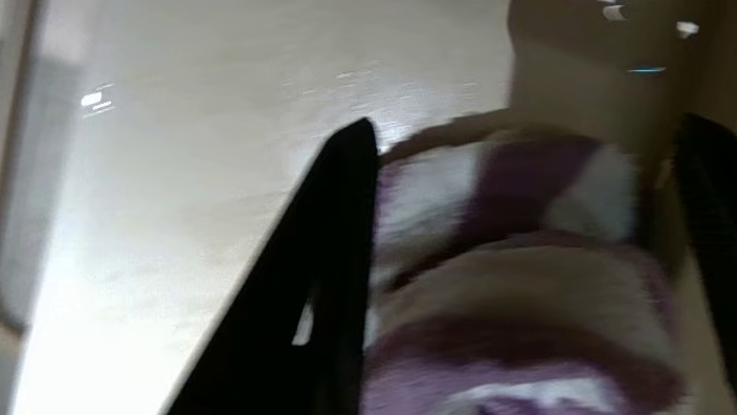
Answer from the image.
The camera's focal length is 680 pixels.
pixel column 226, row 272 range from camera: 28.9 cm
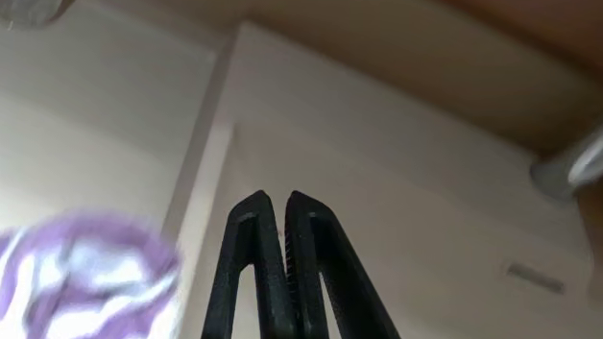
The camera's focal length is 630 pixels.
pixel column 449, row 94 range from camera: 57.2 cm
